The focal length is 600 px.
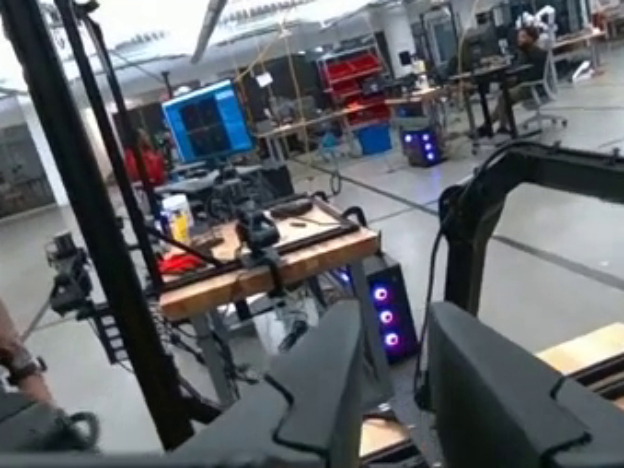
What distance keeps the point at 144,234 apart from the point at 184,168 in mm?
1483

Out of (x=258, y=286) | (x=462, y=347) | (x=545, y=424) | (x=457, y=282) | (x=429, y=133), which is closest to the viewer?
(x=545, y=424)

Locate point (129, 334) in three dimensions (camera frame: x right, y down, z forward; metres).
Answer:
(-0.212, 0.117, 0.713)

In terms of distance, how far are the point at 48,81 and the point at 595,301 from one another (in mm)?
2853

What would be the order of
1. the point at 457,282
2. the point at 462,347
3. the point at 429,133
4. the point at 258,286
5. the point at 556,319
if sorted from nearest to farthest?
the point at 462,347, the point at 457,282, the point at 258,286, the point at 556,319, the point at 429,133

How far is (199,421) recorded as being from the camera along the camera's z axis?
759mm

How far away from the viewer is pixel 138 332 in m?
0.714

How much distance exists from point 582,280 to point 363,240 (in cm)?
167.6

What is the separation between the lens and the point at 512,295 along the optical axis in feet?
10.631

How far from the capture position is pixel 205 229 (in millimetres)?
2664

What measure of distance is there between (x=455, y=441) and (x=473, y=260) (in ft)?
2.195

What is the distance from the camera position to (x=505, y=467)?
0.238ft

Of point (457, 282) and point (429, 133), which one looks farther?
point (429, 133)

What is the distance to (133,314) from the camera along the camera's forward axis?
0.709 m

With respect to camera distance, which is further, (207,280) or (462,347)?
(207,280)

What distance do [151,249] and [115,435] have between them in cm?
125.6

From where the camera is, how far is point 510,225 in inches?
170.14

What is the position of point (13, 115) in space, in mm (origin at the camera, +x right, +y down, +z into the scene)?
(-2626, -1051, 5380)

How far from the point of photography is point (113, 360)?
2.104 m

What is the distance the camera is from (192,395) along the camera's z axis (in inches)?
29.97

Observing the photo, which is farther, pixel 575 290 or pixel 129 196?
pixel 575 290

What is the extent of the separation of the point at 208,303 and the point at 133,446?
1163mm

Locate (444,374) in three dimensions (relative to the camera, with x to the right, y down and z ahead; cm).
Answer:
(2.2, 2.3, 9.8)
